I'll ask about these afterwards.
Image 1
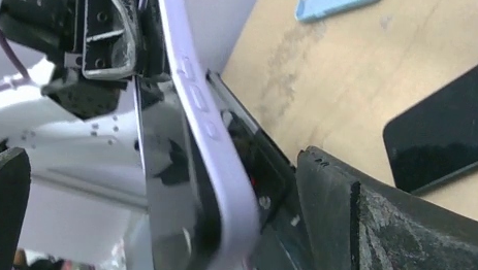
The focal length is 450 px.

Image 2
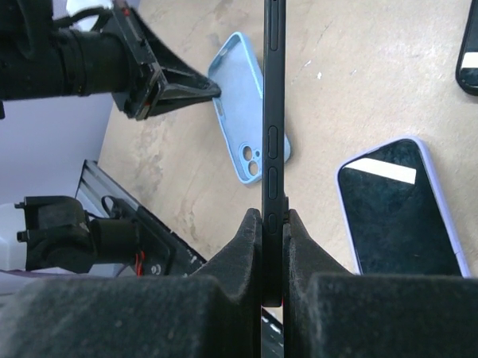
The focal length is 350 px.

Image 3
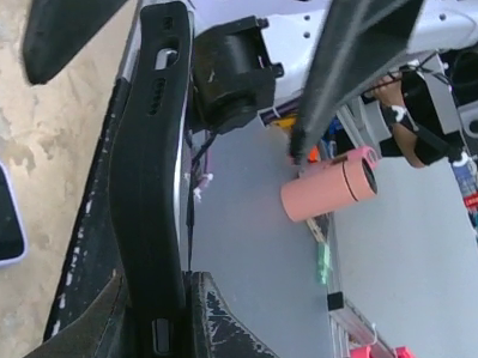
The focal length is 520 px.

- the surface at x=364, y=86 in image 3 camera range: 174 mm
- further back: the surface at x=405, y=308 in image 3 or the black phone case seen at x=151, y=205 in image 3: The surface at x=405, y=308 in image 3
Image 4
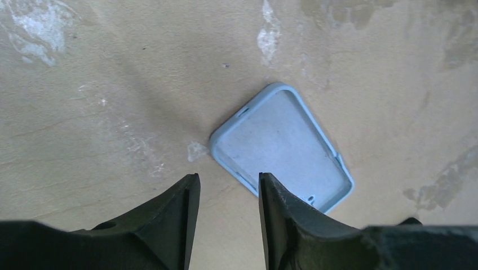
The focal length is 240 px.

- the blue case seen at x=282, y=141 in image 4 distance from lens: 199 mm
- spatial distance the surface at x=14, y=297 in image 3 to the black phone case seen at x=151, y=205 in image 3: 282 mm
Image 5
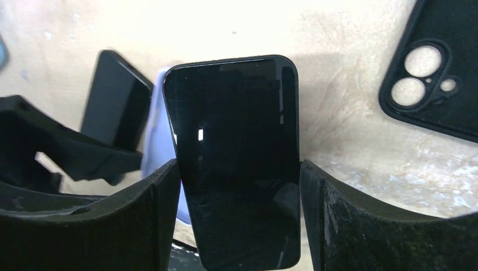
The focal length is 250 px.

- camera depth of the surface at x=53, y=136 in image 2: 685 mm
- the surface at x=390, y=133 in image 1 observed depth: 398 mm
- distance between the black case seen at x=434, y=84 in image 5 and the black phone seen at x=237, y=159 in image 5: 118 mm
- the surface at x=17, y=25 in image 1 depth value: 329 mm
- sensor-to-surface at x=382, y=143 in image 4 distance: 238 mm
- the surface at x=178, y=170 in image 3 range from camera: 90 mm
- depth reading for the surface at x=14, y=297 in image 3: 325 mm
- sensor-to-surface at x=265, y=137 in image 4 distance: 192 mm
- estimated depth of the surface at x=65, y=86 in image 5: 278 mm
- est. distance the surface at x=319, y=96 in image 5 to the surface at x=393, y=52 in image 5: 48 mm
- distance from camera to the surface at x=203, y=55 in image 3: 462 mm
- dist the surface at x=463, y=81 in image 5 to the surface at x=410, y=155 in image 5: 50 mm
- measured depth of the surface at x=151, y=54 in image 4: 140 mm
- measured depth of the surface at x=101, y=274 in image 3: 404 mm
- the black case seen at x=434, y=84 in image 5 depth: 135 mm
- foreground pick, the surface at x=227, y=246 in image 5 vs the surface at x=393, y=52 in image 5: The surface at x=393, y=52 in image 5
